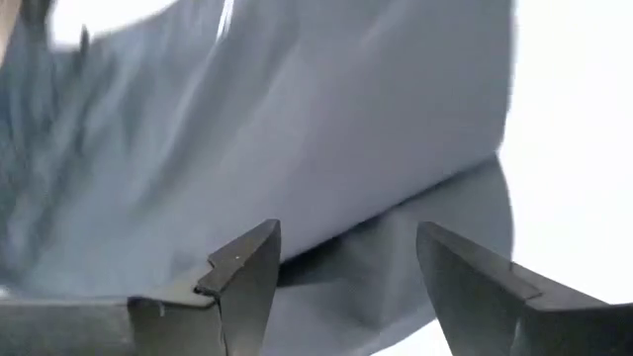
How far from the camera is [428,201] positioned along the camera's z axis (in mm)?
169

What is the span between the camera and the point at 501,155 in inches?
6.08

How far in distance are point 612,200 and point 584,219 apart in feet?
0.041

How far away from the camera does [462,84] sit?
16.4cm

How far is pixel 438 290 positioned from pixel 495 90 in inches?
4.56

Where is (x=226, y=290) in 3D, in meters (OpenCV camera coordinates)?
(-0.017, 0.021, 0.061)

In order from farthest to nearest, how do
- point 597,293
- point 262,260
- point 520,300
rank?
1. point 597,293
2. point 262,260
3. point 520,300

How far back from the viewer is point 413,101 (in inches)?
6.73

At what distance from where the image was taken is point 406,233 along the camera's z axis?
0.169 metres

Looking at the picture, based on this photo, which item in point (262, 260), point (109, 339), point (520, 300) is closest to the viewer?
point (109, 339)

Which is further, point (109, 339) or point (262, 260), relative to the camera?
point (262, 260)

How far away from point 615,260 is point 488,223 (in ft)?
0.159

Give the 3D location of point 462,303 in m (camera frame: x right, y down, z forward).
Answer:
(0.035, 0.030, 0.077)

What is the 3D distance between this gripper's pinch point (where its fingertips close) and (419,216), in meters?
0.073

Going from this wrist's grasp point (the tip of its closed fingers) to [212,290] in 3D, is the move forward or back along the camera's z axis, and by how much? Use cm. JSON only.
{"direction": "back", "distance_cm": 4.9}

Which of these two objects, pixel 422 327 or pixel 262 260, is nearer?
pixel 262 260

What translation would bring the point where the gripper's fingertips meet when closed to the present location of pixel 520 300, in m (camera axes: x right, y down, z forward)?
(0.027, 0.004, -0.051)

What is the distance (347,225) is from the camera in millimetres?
187

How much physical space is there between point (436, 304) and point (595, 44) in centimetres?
13.8

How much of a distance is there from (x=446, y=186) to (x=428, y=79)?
5.7cm

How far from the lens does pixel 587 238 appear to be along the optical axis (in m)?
0.136

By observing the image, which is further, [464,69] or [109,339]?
[464,69]

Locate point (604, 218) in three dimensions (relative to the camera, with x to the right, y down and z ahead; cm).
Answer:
(12.1, 1.6, 13.4)

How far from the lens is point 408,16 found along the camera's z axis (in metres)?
0.169

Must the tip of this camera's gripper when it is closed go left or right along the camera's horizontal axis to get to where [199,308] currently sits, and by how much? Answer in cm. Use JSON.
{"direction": "left", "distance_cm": 3.0}

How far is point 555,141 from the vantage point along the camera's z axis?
0.144m

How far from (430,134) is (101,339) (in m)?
0.164
